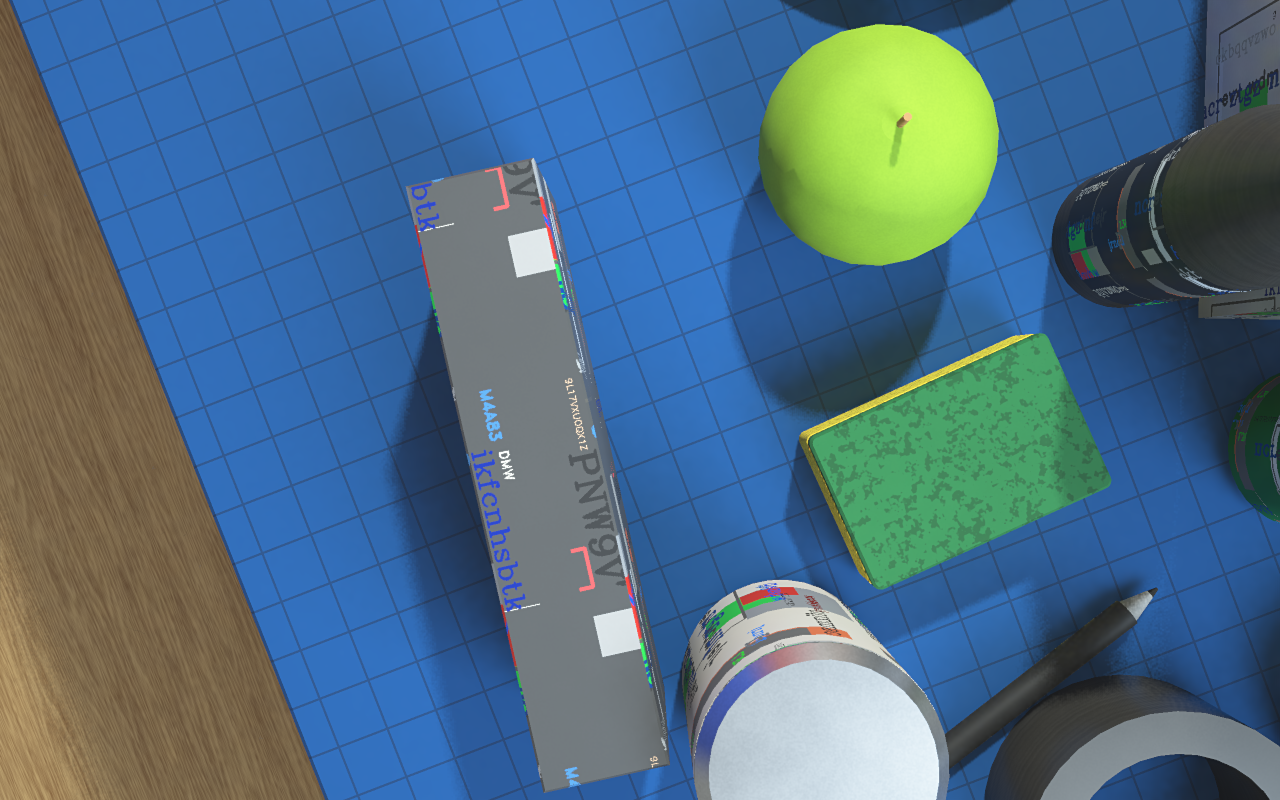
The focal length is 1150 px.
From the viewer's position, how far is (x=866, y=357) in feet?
1.435

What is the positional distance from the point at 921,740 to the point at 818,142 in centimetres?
18.5

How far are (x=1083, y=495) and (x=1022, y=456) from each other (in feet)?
0.084

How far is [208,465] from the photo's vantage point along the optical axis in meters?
0.439

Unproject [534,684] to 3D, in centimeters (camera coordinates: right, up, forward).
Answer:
(-3.2, -8.6, 35.0)

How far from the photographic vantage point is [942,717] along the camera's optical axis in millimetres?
440

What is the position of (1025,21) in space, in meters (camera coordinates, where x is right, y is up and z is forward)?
(0.145, 0.143, 0.435)

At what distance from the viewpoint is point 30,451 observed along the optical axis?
121.6 centimetres

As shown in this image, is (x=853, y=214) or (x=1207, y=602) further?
(x=1207, y=602)

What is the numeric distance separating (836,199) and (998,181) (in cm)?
9.8

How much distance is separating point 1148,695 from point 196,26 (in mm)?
427

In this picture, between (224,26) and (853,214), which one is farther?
(224,26)

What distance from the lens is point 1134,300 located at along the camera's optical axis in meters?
0.407

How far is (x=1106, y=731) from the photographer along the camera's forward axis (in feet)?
1.287

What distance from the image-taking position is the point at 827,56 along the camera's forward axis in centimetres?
37.4

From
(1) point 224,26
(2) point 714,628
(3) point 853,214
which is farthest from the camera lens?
(1) point 224,26

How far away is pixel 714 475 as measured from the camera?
1.439ft
